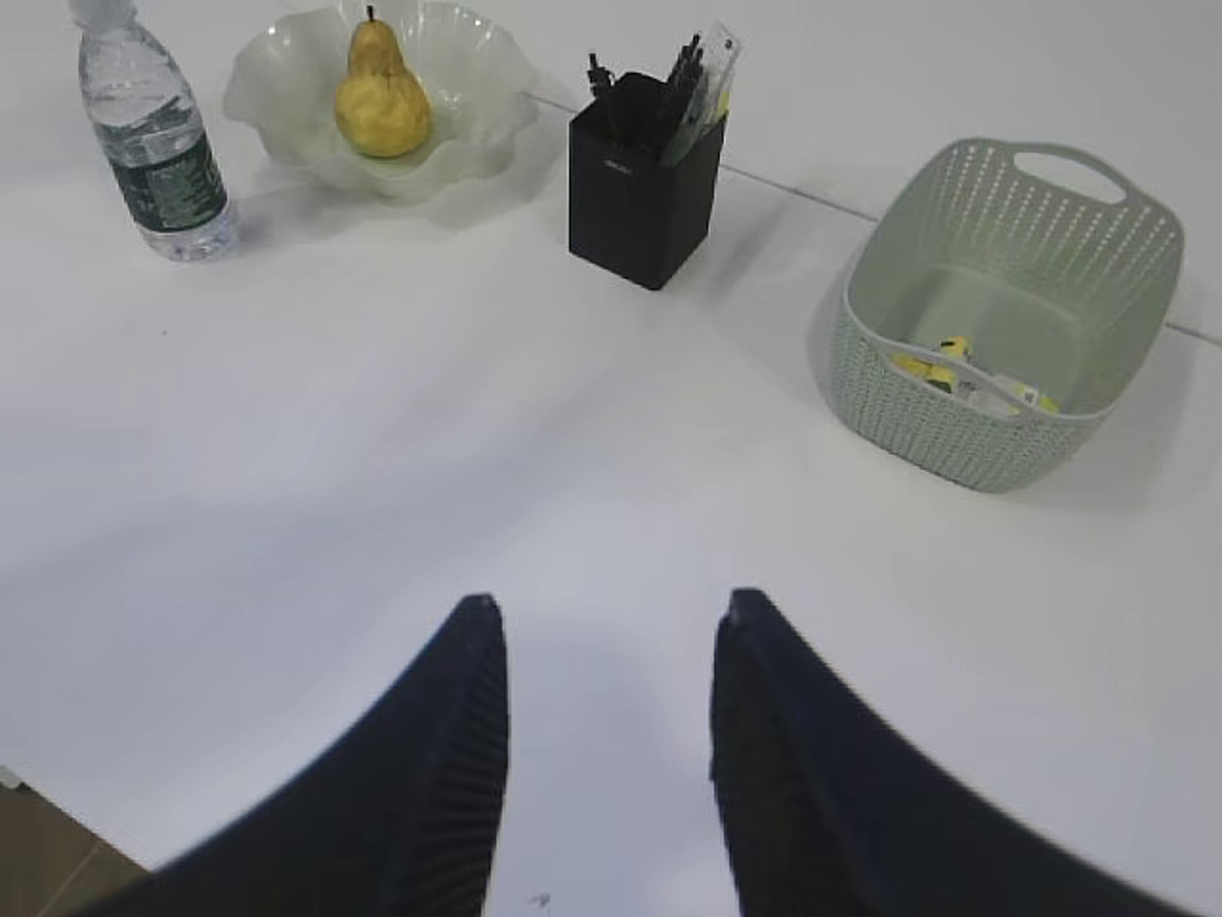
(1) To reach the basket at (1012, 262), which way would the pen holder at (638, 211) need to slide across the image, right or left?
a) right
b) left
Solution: a
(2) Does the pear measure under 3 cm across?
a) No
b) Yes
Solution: a
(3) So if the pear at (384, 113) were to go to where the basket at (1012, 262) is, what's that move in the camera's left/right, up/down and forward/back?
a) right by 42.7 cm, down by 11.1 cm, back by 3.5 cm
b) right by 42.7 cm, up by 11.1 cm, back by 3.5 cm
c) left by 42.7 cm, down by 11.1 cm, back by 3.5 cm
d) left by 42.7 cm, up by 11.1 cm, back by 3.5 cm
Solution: a
